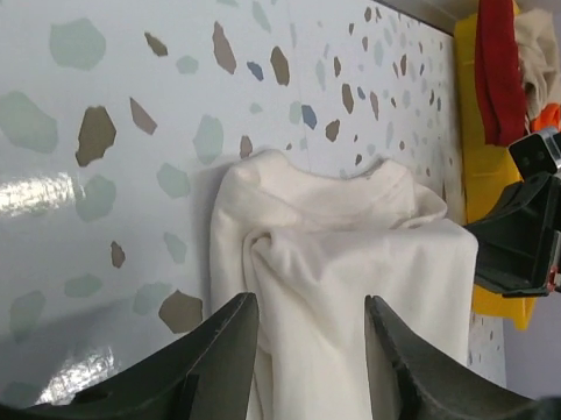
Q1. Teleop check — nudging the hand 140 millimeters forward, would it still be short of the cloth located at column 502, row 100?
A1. Yes.

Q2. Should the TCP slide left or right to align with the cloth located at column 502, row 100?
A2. Right.

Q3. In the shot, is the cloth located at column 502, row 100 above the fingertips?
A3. Yes.

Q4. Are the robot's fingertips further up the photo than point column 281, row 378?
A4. Yes.

